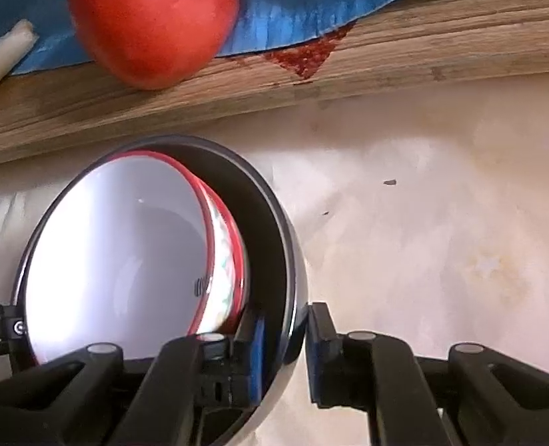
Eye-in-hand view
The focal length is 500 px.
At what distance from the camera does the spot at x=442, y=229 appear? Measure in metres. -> 0.199
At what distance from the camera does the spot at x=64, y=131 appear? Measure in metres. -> 0.220
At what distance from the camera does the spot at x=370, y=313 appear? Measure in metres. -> 0.197
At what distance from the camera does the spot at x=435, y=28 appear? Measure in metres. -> 0.163
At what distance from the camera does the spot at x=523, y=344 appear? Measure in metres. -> 0.167
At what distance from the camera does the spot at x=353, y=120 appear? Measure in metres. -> 0.224
